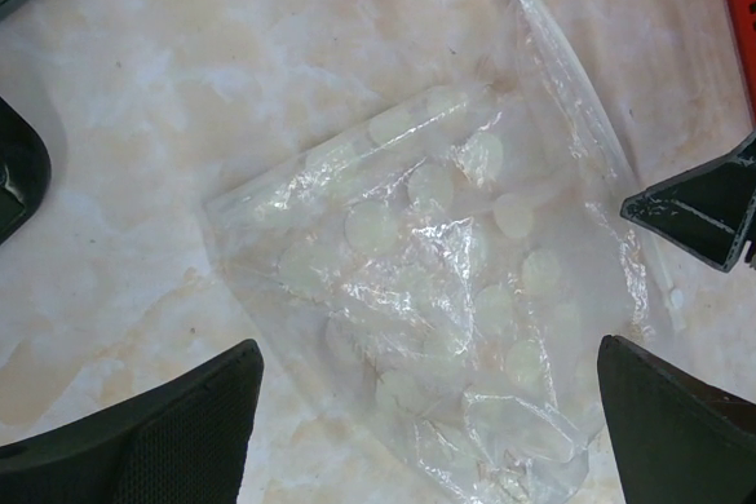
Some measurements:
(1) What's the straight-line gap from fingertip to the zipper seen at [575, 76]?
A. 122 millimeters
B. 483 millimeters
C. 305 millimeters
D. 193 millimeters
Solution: C.
